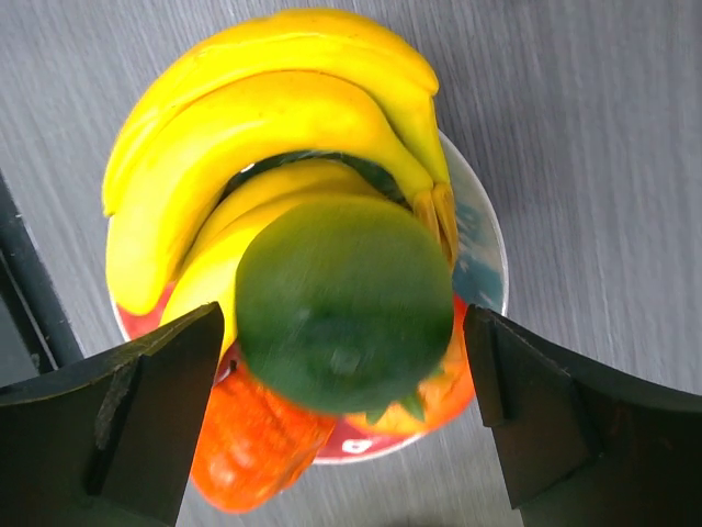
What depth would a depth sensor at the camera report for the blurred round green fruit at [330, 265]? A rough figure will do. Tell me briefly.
118mm, roughly.

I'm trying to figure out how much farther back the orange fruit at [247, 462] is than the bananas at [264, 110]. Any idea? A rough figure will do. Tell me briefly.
50mm, approximately.

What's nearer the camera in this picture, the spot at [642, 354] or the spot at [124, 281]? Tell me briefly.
Looks like the spot at [124, 281].

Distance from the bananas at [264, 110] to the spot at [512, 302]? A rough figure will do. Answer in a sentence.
I get 173mm.

